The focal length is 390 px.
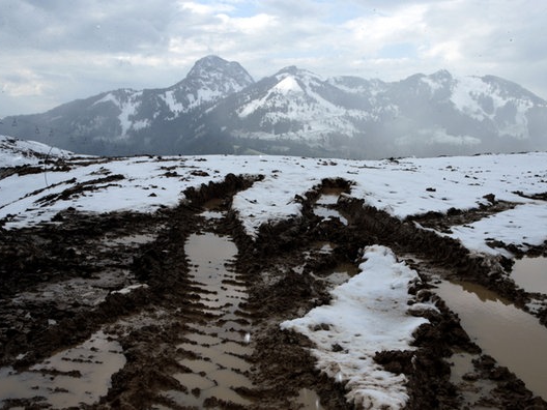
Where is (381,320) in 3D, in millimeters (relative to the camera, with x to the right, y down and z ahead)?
(2709, 2883, 9679)

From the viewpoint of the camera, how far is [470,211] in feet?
72.3

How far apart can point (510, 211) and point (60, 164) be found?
4308 centimetres

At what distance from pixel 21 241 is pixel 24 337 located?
6.14 metres

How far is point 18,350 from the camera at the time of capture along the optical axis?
8096 millimetres

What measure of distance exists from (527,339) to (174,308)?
882cm

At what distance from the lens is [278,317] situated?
10015 millimetres

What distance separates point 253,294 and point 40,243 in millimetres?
7623

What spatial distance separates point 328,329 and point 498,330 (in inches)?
175

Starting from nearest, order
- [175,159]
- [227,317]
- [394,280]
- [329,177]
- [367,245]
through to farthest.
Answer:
[227,317], [394,280], [367,245], [329,177], [175,159]

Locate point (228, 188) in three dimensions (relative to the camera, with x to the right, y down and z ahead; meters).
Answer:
(-3.28, -1.19, 29.42)

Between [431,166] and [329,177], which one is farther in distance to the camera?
[431,166]

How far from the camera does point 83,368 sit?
7.76m

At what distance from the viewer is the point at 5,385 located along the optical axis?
7.14m

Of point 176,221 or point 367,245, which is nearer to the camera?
point 367,245

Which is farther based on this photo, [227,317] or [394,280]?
[394,280]

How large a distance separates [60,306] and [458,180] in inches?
1353

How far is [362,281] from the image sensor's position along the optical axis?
12072 millimetres

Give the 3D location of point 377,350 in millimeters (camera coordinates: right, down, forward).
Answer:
(2176, 3033, 8087)

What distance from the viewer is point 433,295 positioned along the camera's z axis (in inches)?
419

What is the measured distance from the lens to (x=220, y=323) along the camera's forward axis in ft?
31.8

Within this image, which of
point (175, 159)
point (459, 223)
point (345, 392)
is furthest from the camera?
point (175, 159)

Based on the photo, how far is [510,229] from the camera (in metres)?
17.6
